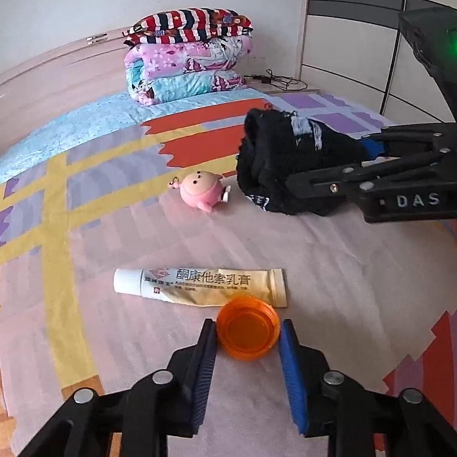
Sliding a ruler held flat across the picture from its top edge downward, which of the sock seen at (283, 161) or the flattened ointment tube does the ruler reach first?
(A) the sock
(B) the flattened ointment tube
A
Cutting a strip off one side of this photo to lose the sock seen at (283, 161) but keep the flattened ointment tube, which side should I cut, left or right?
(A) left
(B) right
B
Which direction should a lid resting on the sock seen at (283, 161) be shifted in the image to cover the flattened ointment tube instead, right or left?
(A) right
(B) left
B
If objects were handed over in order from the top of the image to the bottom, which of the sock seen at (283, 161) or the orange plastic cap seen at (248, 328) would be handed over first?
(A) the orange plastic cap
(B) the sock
B
